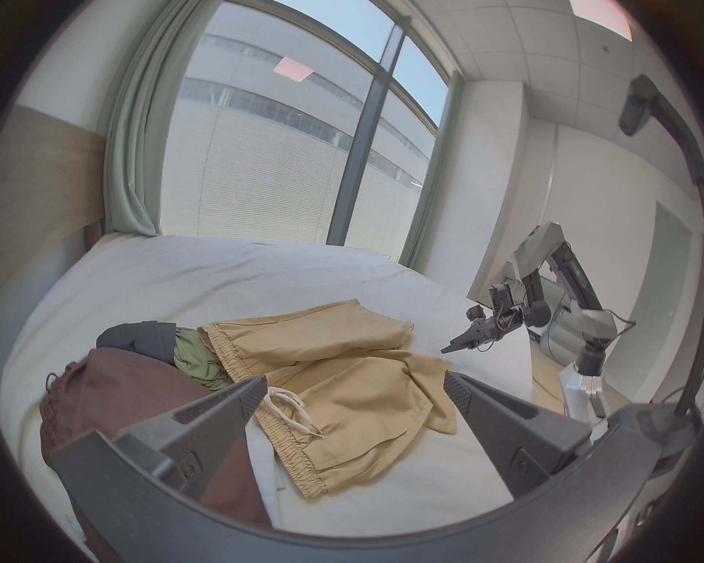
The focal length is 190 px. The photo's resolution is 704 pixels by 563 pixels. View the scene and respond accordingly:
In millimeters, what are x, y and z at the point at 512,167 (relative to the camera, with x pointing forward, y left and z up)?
(1389, -1649, 1176)

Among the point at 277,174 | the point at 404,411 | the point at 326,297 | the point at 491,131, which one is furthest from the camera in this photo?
the point at 491,131

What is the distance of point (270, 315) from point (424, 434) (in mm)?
416

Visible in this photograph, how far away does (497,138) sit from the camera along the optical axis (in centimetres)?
138.0

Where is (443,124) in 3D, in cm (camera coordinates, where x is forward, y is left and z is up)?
(161.6, -102.4, 176.7)

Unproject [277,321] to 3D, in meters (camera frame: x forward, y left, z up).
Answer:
(0.420, 0.173, -0.091)

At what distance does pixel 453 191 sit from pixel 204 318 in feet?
7.539

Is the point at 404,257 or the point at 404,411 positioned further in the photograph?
the point at 404,257

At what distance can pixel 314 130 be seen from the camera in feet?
3.623

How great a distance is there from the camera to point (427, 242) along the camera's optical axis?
2.061 m

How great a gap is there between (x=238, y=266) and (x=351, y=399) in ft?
2.043

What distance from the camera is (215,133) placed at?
2.423ft

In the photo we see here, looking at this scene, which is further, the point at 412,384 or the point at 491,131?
the point at 491,131

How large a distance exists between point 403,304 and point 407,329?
25.8 centimetres

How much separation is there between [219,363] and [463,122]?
9.071 feet

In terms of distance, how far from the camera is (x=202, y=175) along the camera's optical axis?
80.1 centimetres

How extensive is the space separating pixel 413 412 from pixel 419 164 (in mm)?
2295

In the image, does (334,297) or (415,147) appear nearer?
(334,297)

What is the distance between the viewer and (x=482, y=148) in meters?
1.508

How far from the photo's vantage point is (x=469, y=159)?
5.321 ft

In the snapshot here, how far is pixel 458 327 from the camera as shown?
2.211ft

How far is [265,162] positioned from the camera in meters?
1.014

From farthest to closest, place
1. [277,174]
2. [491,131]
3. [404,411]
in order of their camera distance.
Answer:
[491,131], [277,174], [404,411]
